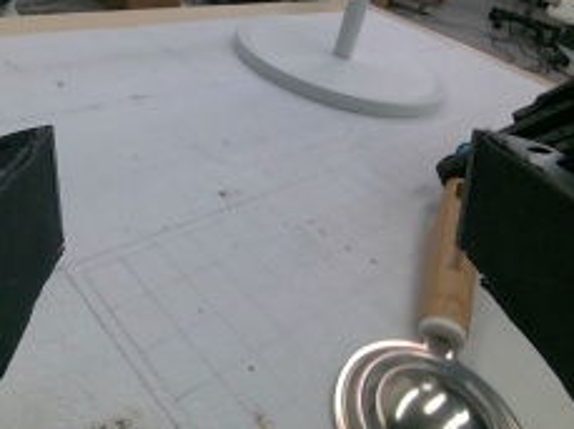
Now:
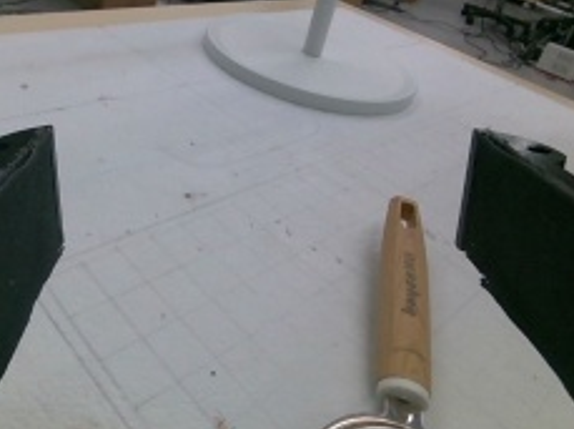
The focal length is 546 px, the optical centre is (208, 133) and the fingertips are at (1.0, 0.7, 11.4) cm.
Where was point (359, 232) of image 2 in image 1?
[393, 233]
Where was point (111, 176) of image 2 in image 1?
[147, 173]
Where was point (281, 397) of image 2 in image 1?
[320, 393]
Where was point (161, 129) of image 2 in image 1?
[194, 127]
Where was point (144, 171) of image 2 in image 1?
[178, 169]
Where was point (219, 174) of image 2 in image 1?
[253, 173]
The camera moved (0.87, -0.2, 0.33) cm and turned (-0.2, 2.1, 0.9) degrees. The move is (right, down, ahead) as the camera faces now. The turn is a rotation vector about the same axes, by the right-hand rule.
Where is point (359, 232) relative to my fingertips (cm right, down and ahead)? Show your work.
Same point in image 1: (393, 233)
Lens distortion: small
Corrected for the turn = (393, 233) rotated by (0.2, -2.1, -0.9) degrees = (372, 227)
Disparity in x = 372 - 359 = 13 px
Pixels from centre = 372 - 208 = 164 px
Depth = (focal length × move right - pixels from centre × move ahead) / disparity = (546 × 0.87 - 164 × 0.33) / 13 = (475.02 - 54.12) / 13 = 420.9 / 13 = 32.4 cm
Right of the camera = (x - centre x) × depth / focal length = (359 - 208) × 32.4 / 546 = 9.0 cm
Down from the camera = (y - centre y) × depth / focal length = (232 - 133) × 32.4 / 546 = 5.9 cm
Offset = (right, down, depth) - fingertips = (9.0, 5.9, 32.4) - (1.0, 0.7, 11.4) = (8.0, 5.2, 21.0) cm
Would the fingertips close on that exact spot? no
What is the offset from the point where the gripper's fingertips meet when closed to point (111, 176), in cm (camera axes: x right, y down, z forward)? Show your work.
Same point in image 1: (147, 173)
Lens distortion: small
Corrected for the turn = (147, 173) rotated by (0.2, -2.1, -0.9) degrees = (127, 172)
Disparity in x = 127 - 111 = 16 px
Pixels from centre = 127 - 208 = -81 px
Depth = (focal length × move right - pixels from centre × move ahead) / disparity = (546 × 0.87 - (-81) × 0.33) / 16 = (475.02 - (-26.73)) / 16 = 501.75 / 16 = 31.4 cm
Right of the camera = (x - centre x) × depth / focal length = (111 - 208) × 31.4 / 546 = -5.6 cm
Down from the camera = (y - centre y) × depth / focal length = (176 - 133) × 31.4 / 546 = 2.5 cm
Offset = (right, down, depth) - fingertips = (-5.6, 2.5, 31.4) - (1.0, 0.7, 11.4) = (-6.6, 1.8, 20.0) cm
Would the fingertips close on that exact spot? no
